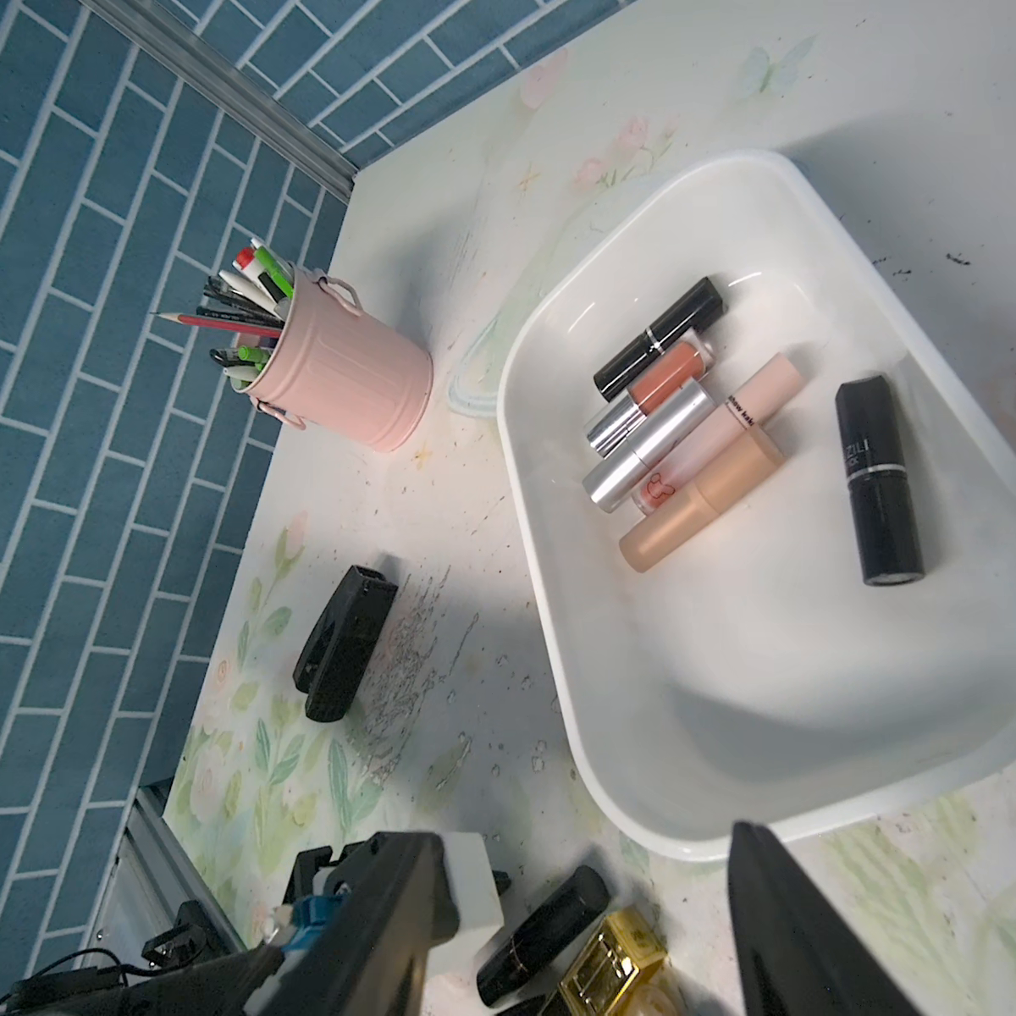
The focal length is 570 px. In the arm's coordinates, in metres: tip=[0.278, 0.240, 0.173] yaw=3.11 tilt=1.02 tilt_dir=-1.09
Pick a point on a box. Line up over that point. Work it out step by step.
Box: pixel (798, 668)
Where the gripper would land: (789, 818)
Error right in the picture ≈ -0.009 m
Error up in the picture ≈ 0.049 m
Picture right, in the arm's axes = (cos(yaw), sin(yaw)) = (cos(3.11), sin(3.11)) = (-1.000, 0.032)
Picture up, in the arm's axes = (-sin(yaw), cos(yaw)) = (-0.032, -1.000)
Move = error right × picture right + error up × picture up = -0.009 × (-1.000, 0.032) + 0.049 × (-0.032, -1.000) = (0.007, -0.049) m
Goal = tip + move = (0.278, 0.240) + (0.007, -0.049) = (0.285, 0.191) m
Distance to move = √(0.007² + (-0.049)²) = 0.049 m
Lined up to begin with (within 0.02 m)? 0.049 ≥ 0.02, so no
